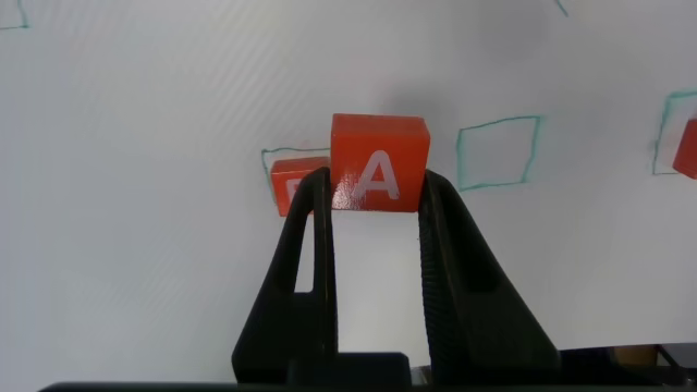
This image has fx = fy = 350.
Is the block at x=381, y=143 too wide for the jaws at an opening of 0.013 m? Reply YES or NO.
YES

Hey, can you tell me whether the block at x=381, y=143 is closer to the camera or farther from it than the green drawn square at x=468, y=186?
Closer

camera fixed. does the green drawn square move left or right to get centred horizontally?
Left

